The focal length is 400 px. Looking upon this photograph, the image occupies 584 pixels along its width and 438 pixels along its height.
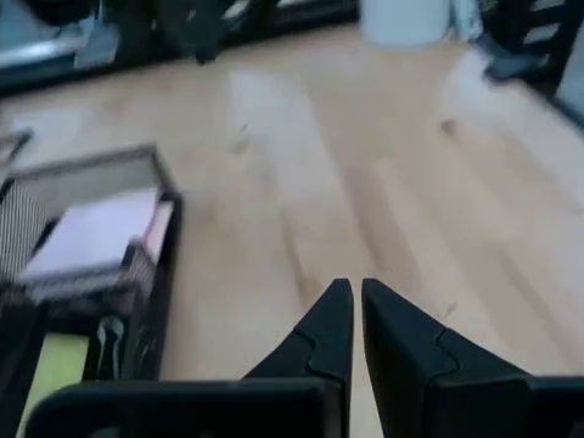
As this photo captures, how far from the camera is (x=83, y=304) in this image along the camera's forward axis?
21.2 cm

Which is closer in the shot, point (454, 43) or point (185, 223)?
point (185, 223)

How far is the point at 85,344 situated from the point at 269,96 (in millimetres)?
278

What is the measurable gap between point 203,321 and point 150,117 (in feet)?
0.846

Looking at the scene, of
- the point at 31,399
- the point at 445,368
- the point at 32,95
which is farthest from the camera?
the point at 32,95

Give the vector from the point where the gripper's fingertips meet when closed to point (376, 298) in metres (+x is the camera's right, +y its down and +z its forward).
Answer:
(0.003, -0.002, -0.019)

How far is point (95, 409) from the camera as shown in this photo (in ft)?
0.121

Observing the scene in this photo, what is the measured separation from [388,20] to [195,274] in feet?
1.086

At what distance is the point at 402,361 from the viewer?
0.069m

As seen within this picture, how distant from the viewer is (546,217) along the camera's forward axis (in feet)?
0.766

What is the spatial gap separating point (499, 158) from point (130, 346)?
0.266 meters

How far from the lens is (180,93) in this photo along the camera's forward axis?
17.00 inches

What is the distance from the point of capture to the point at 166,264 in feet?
0.832

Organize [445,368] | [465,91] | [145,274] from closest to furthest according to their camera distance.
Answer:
[445,368], [145,274], [465,91]

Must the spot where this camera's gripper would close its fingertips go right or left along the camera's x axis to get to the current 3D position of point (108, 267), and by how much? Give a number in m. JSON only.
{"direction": "left", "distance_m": 0.113}

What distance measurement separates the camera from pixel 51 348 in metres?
0.202

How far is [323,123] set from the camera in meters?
0.346

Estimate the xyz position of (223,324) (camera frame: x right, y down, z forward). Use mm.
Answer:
(-38, 59, 223)

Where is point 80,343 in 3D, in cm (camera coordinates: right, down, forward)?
(-10.6, 6.3, 20.3)

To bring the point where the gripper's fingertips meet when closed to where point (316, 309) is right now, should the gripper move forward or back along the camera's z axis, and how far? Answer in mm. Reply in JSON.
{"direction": "back", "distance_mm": 24}

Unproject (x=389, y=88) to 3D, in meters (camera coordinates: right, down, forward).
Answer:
(0.093, -0.124, 0.369)

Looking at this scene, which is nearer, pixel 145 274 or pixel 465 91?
pixel 145 274

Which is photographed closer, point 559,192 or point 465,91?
point 559,192

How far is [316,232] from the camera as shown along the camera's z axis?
10.17 inches

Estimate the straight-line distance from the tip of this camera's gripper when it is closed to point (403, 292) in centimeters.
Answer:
11.8

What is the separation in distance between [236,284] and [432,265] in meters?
0.117

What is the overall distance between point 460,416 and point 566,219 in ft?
0.771
